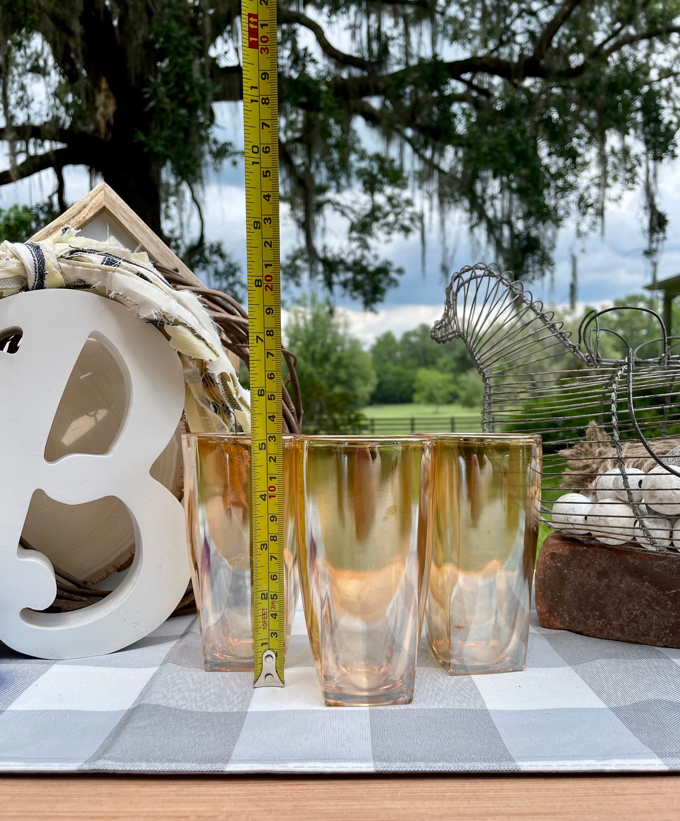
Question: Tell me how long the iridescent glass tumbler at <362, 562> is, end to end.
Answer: 13.1cm.

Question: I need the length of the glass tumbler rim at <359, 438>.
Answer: 6.7cm.

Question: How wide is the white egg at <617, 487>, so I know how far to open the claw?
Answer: 2.6cm.

